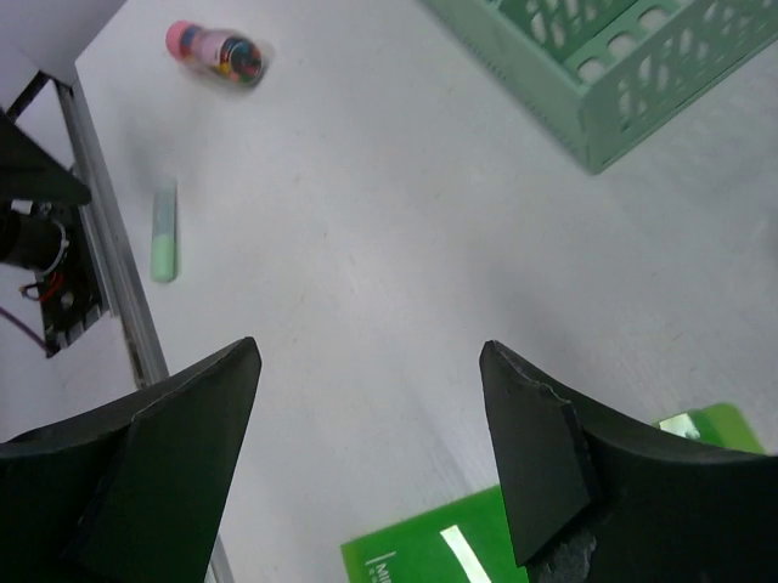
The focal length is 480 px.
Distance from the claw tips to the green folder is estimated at 197 mm.
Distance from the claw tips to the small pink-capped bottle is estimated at 419 mm.
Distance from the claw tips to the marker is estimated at 396 mm.
